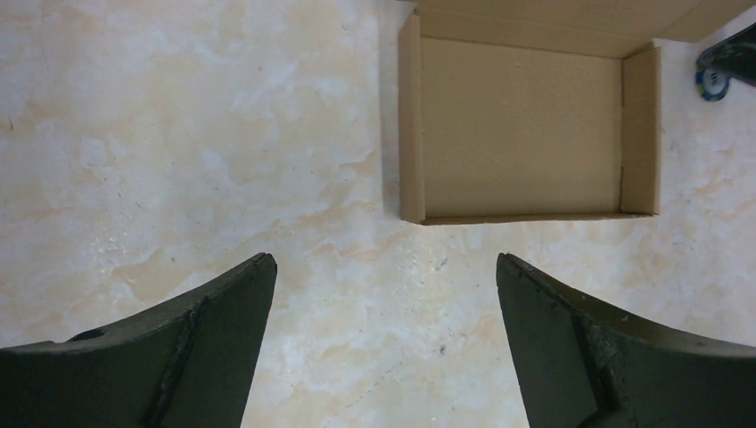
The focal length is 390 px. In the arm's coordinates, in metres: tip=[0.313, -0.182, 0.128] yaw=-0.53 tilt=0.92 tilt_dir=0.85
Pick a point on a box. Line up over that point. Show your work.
Box: at (529, 73)
Spot straight below the gripper: (340, 246)
Gap right in the picture ≈ 0.144 m
Gap up in the picture ≈ 0.133 m
Picture right, in the arm's axes = (cos(yaw), sin(yaw)) = (cos(-0.53), sin(-0.53)) = (0.863, -0.506)
Picture up, in the arm's axes = (-sin(yaw), cos(yaw)) = (0.506, 0.863)
Move = gap right · picture right + gap up · picture up = 0.144 · (0.863, -0.506) + 0.133 · (0.506, 0.863) = (0.192, 0.042) m
Goal = tip + move = (0.313, -0.182) + (0.192, 0.042) = (0.505, -0.140) m
Length of the move = √(0.192² + 0.042²) = 0.197 m
Lined up before moving (within 0.02 m)? 0.197 ≥ 0.02, so no
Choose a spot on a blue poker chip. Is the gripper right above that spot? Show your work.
Blue poker chip: at (712, 82)
Spot straight below the gripper: (340, 246)
Gap right in the picture ≈ 0.332 m
Gap up in the picture ≈ 0.145 m
Picture right, in the arm's axes = (cos(yaw), sin(yaw)) = (cos(-0.53), sin(-0.53)) = (0.863, -0.506)
Picture up, in the arm's axes = (-sin(yaw), cos(yaw)) = (0.506, 0.863)
Move = gap right · picture right + gap up · picture up = 0.332 · (0.863, -0.506) + 0.145 · (0.506, 0.863) = (0.360, -0.043) m
Goal = tip + move = (0.313, -0.182) + (0.360, -0.043) = (0.673, -0.225) m
Length of the move = √(0.360² + (-0.043)²) = 0.363 m
Lined up (within 0.02 m)? 0.363 ≥ 0.02, so no
